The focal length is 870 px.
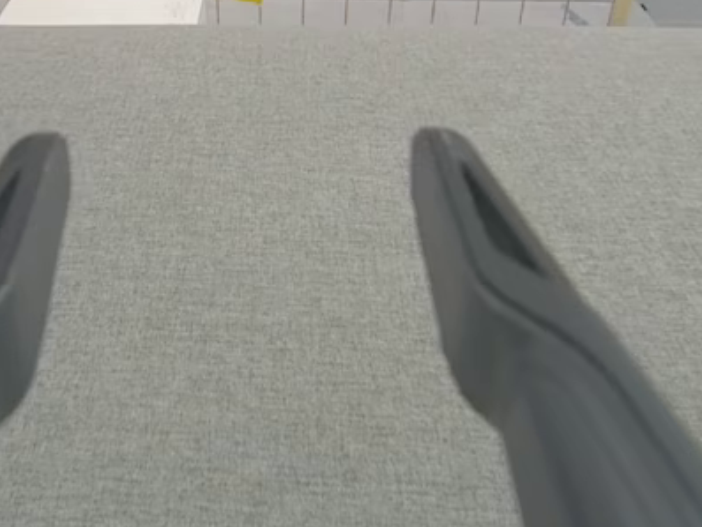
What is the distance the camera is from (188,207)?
31.7 centimetres

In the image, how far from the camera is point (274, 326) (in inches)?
10.98

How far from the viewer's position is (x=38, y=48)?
40.4cm

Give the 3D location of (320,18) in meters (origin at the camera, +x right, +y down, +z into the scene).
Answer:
(-0.033, -0.282, 0.966)

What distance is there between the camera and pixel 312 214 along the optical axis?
1.045ft

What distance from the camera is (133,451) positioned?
244 millimetres

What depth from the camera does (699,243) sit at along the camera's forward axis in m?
0.323

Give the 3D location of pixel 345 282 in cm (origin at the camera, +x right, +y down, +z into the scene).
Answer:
(-0.3, 0.5, 29.5)

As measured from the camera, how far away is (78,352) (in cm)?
26.5

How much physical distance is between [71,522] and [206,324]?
73 mm

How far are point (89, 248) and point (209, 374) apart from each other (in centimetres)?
7.0

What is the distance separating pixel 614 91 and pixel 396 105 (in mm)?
101

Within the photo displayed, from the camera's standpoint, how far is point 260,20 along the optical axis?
3.128 feet

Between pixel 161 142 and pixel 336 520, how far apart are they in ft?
0.573

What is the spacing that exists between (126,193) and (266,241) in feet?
0.197

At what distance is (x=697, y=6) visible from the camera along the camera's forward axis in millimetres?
1200

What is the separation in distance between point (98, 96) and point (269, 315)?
15.4cm

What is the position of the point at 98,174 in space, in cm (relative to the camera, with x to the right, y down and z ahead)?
(-9.9, -3.4, 32.7)
